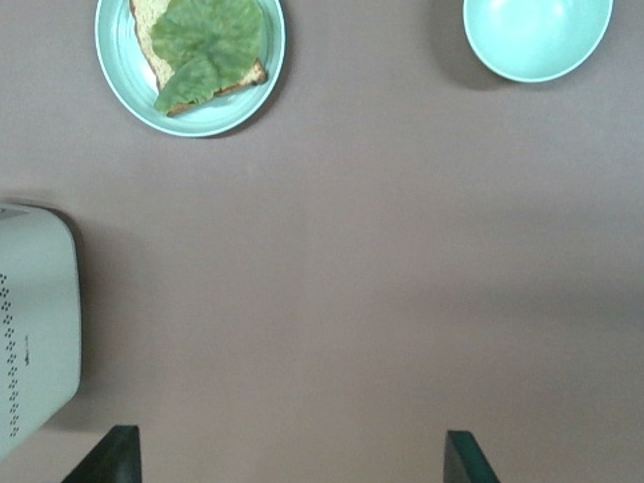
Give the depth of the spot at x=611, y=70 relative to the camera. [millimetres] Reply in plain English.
Looking through the camera, the spot at x=611, y=70 is about 538 mm away.

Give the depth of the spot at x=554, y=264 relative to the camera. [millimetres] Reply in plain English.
Looking through the camera, the spot at x=554, y=264 is about 579 mm away.

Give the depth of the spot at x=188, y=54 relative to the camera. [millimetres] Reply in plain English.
Looking through the camera, the spot at x=188, y=54 is about 537 mm away.

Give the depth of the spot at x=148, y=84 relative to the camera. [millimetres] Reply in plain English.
Looking through the camera, the spot at x=148, y=84 is about 562 mm away.

